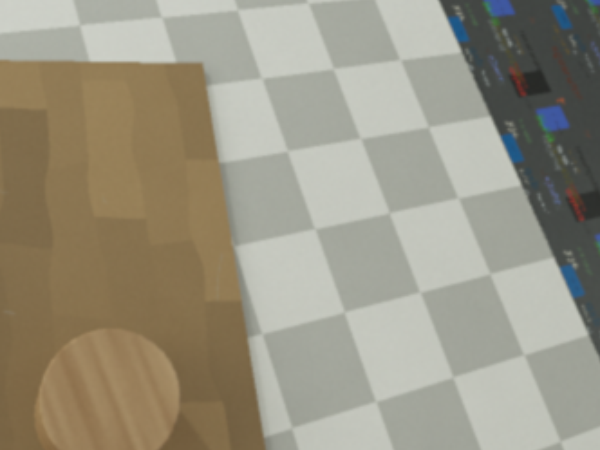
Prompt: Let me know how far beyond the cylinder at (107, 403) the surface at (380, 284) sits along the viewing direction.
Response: 66 millimeters

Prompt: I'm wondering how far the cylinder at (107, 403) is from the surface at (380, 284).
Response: 101 millimeters

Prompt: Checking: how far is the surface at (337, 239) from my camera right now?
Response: 266 millimeters

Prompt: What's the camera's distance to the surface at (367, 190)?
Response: 277 millimeters

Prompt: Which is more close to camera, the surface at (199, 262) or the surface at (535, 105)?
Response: The surface at (199, 262)

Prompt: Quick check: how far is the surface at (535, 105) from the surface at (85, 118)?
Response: 1067 millimeters

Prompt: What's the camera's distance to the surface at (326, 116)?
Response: 282 millimeters

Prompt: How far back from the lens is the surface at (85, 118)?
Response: 248 millimeters

